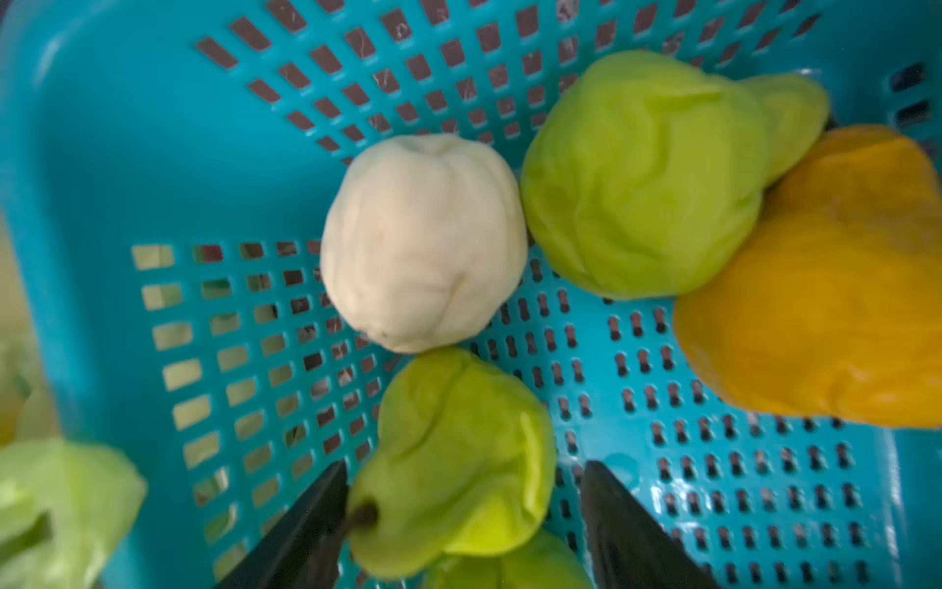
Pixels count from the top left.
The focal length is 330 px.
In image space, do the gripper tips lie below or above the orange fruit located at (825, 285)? The gripper tips appear below the orange fruit located at (825, 285) in the image.
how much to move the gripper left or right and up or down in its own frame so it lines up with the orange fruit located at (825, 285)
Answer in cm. It's 8.4 cm to the right and 5.4 cm up in the gripper's frame.
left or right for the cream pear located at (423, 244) I'm going with left.
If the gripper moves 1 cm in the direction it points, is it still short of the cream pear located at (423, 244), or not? yes
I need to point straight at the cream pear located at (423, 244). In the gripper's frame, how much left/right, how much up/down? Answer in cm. The sideways and vertical offset from the gripper's axis to the cream pear located at (423, 244) is 1.2 cm to the left and 5.8 cm up.
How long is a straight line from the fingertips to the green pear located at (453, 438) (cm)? About 1.1 cm straight-line.
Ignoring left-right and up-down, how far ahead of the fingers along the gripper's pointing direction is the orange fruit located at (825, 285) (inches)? That'd be 0.3 in.
